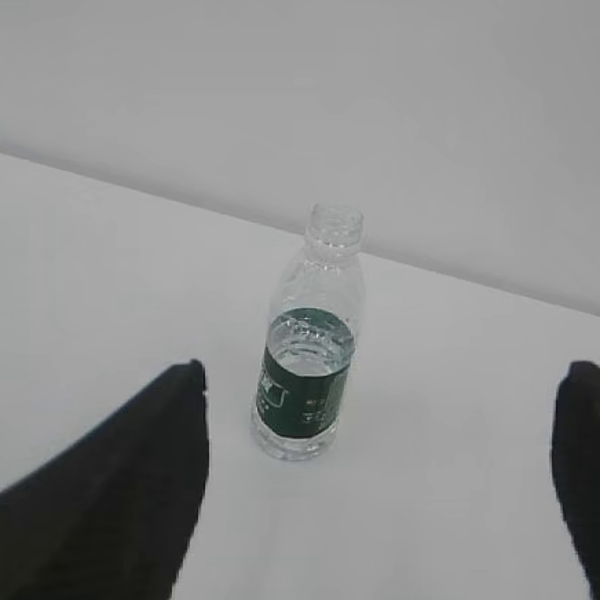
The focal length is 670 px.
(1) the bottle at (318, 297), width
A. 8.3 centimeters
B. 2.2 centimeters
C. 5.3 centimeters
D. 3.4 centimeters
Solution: C.
